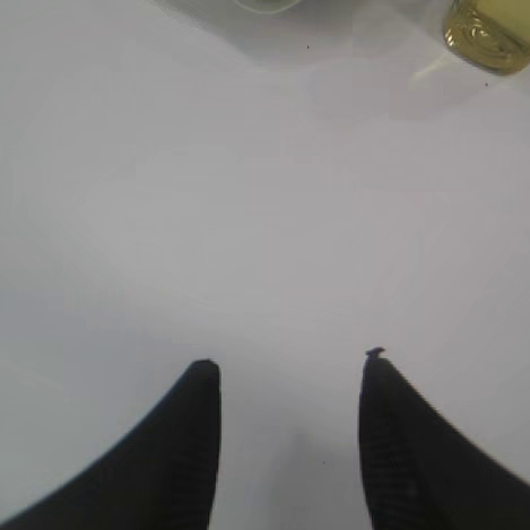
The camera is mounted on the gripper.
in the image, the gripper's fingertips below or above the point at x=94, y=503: above
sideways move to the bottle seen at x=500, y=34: right by 13 centimeters
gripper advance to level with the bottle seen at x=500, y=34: 26 centimeters
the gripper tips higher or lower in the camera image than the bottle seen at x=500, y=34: lower
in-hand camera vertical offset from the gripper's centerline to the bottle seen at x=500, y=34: up by 7 centimeters
